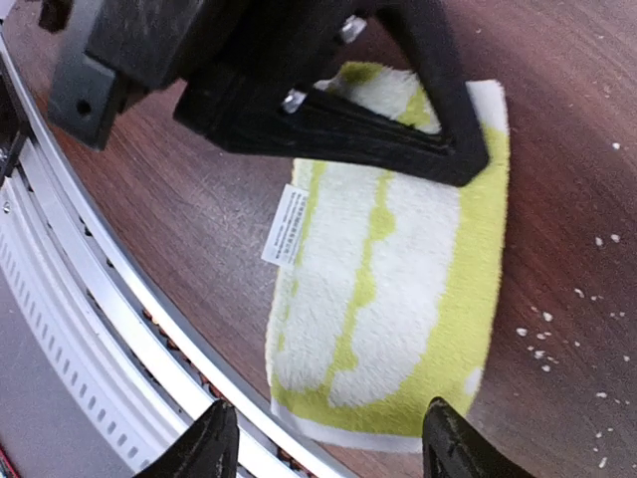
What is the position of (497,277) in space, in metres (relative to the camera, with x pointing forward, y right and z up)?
(0.099, 0.056, -0.013)

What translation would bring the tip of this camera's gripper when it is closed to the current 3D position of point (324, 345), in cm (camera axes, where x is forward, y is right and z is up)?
(1.1, -0.1, 2.1)

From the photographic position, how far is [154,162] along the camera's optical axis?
0.162 meters

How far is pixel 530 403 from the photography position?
0.397ft

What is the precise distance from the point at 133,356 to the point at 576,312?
23.1 centimetres

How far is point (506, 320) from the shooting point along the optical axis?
0.408 ft

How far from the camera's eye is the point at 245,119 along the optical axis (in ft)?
0.240

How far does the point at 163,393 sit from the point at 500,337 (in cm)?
17.7

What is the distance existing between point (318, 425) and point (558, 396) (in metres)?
0.112

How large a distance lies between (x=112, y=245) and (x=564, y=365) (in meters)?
0.243

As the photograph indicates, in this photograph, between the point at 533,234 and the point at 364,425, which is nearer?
the point at 364,425

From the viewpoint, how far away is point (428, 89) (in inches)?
3.17

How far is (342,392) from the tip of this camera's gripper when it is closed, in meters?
0.010

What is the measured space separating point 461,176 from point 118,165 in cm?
17.8

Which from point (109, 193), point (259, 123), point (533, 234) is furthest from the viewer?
point (109, 193)

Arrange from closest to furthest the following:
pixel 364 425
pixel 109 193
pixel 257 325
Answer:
1. pixel 364 425
2. pixel 257 325
3. pixel 109 193

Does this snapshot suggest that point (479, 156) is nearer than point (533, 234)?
Yes

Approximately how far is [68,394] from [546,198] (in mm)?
318

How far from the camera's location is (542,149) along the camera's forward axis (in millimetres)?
119

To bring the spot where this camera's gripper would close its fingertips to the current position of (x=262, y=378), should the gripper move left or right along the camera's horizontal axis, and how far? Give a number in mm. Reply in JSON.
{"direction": "left", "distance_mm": 31}

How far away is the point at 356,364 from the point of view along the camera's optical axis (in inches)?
3.91

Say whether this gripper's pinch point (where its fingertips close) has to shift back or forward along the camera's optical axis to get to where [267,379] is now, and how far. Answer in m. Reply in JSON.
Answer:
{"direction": "forward", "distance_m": 0.057}

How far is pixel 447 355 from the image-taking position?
9.5 cm

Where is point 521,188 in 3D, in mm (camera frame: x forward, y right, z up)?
(122, 81, 20)

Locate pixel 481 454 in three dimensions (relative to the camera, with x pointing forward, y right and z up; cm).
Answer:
(5.9, 3.5, -4.8)

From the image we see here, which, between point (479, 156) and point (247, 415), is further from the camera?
point (247, 415)

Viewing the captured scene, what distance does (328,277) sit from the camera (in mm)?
106
